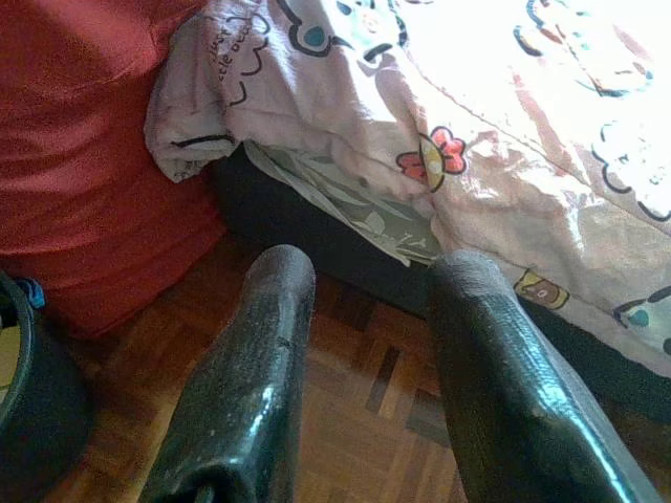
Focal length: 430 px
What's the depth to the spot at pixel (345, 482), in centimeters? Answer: ~66.5 cm
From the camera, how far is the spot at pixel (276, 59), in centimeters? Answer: ~51.1 cm
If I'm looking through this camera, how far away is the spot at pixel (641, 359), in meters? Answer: ~0.557 m
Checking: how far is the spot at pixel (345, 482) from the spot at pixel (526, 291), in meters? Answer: ~0.408 m
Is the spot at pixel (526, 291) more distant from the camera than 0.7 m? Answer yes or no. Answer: no
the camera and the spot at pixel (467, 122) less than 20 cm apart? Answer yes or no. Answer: no
